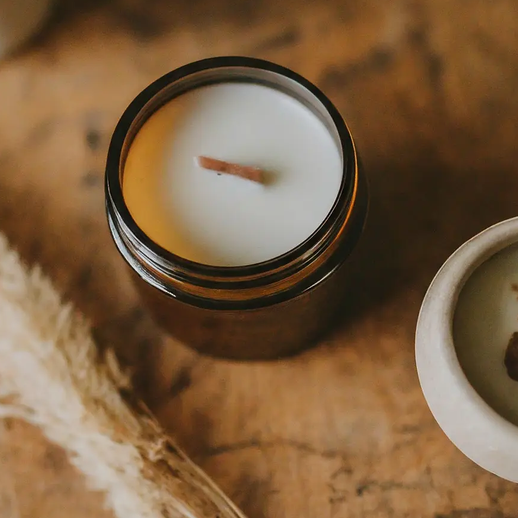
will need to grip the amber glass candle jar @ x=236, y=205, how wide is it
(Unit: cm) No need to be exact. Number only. 7
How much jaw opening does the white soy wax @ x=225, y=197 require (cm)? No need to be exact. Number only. 6
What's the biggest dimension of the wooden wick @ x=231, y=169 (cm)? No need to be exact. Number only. 2
